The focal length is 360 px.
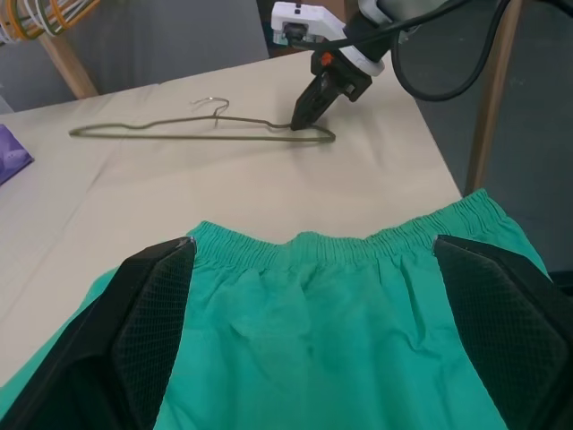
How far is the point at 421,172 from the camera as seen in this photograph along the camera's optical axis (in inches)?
12.19

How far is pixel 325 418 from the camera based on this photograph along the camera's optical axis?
0.167 meters

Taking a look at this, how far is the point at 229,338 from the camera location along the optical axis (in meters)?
0.210

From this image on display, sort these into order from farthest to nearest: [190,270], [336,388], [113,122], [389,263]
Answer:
[113,122] > [389,263] > [336,388] > [190,270]

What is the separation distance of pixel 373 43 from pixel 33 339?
0.372 m

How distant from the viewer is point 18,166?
1.547 ft

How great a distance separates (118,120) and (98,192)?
17.9 cm

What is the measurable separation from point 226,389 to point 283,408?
38mm

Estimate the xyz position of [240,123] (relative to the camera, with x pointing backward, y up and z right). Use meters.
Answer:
(-0.440, 0.118, -0.057)

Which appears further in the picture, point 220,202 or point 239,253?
point 220,202

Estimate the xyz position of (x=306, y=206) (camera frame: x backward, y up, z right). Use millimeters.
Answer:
(-310, 10, 18)

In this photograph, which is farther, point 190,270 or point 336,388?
point 336,388

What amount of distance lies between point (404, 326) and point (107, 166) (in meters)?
0.396

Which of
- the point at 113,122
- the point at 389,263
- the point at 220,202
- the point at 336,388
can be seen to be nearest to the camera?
the point at 336,388

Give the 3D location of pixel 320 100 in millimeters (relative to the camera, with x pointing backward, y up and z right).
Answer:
(-363, 121, 36)

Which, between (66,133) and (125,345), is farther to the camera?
(66,133)

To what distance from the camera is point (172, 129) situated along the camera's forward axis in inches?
18.36

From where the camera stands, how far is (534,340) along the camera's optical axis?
0.064 meters

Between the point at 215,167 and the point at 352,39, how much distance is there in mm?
185

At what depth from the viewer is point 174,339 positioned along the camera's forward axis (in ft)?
0.279

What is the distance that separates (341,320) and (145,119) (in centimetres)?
43.5

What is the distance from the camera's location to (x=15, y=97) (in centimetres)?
72.6

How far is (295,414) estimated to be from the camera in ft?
0.548
